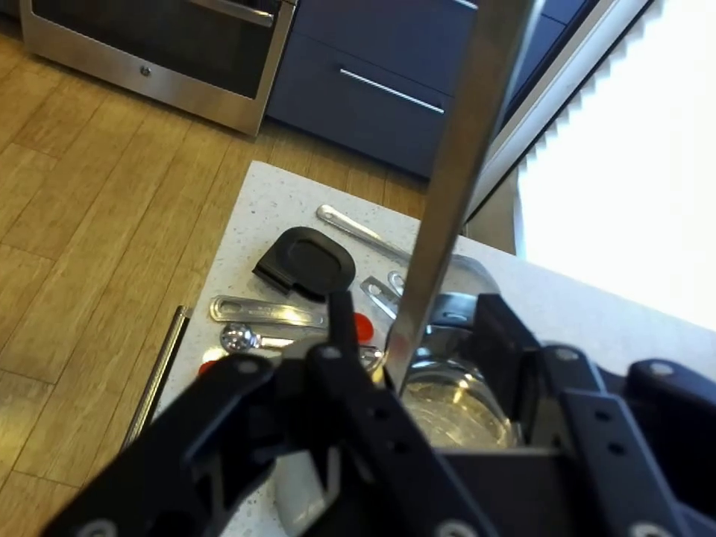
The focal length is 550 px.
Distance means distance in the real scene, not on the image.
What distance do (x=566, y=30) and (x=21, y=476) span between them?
1656 millimetres

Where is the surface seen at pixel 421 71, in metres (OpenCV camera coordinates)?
(0.181, -0.567, 1.595)

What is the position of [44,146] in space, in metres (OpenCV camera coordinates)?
(-0.876, -0.341, 1.466)

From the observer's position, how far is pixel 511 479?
0.303ft

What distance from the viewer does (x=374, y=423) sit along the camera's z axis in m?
0.095

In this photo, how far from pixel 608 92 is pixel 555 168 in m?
0.213

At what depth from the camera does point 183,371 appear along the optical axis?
0.328 m

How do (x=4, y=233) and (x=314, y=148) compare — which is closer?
(x=4, y=233)

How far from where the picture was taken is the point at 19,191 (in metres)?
1.359

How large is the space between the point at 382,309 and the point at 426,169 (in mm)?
1525

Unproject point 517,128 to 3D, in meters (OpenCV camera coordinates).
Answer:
(0.463, -0.410, 1.644)

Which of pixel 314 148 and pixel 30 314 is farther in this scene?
pixel 314 148

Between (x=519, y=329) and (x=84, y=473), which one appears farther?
(x=84, y=473)

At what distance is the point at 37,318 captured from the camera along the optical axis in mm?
1197

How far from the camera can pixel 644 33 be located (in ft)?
4.348

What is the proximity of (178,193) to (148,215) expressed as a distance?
127 mm

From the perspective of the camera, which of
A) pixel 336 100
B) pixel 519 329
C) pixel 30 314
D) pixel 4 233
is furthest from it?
pixel 336 100

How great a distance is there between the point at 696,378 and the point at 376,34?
154.3 centimetres

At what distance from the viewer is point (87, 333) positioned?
1225 millimetres

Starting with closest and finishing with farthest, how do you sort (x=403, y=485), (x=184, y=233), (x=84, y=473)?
(x=403, y=485), (x=84, y=473), (x=184, y=233)

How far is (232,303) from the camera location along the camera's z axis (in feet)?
1.196

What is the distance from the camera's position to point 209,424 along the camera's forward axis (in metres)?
0.098

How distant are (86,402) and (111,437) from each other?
9.6cm
